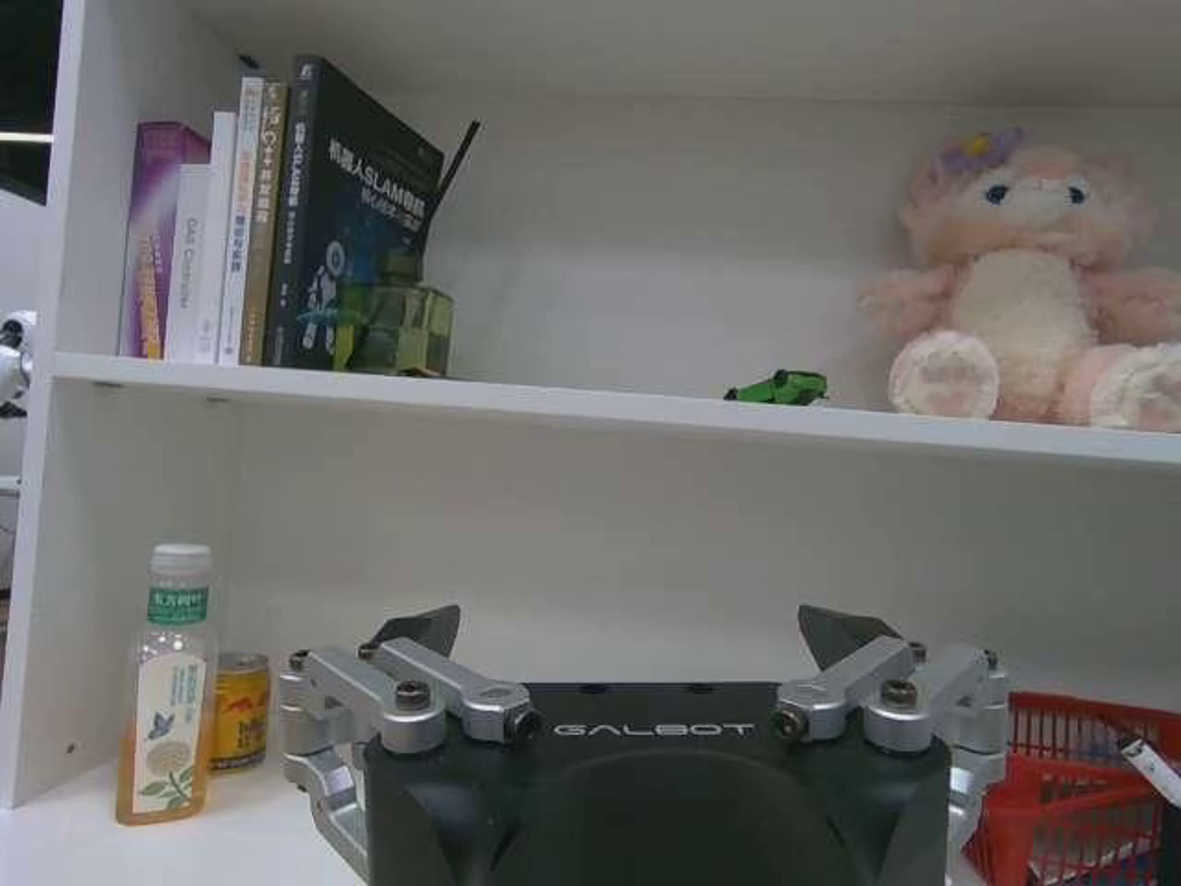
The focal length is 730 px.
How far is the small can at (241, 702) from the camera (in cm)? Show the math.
Physical size ≈ 9.6 cm
Endpoints: (237, 768), (245, 654)
Size in the image = √((245 − 237)² + (768 − 654)²) = 114 px
Depth = focal length × physical size ÷ size in the image = 730 × 9.6 ÷ 114 = 61.5 cm
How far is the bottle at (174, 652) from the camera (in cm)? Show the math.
Physical size ≈ 20.6 cm
Endpoints: (159, 821), (185, 546)
Size in the image = √((185 − 159)² + (821 − 546)²) = 276 px
Depth = focal length × physical size ÷ size in the image = 730 × 20.6 ÷ 276 = 54.5 cm
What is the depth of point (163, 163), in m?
0.597
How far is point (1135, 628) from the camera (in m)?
0.662
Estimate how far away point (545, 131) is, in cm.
74.0
